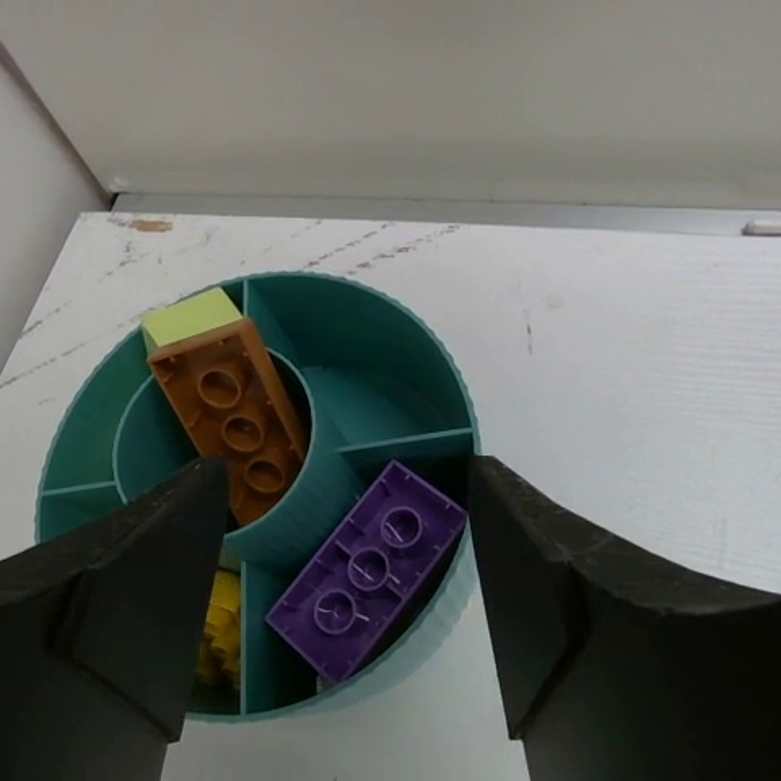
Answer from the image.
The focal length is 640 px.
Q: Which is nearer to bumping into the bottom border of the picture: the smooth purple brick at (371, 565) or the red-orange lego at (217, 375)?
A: the smooth purple brick
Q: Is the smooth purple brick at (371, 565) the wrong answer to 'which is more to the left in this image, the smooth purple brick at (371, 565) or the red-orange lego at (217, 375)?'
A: yes
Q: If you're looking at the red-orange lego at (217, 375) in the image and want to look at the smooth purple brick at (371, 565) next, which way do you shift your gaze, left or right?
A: right
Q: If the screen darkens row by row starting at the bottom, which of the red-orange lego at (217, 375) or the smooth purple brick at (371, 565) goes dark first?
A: the smooth purple brick
